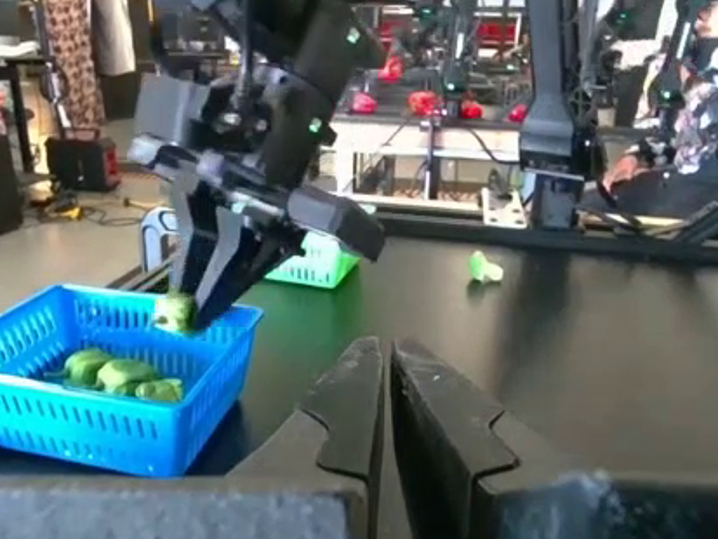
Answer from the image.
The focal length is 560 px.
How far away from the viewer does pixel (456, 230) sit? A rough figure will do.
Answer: 27 in.
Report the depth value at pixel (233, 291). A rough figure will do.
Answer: 13 in.
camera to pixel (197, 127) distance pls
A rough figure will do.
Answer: 11 in.
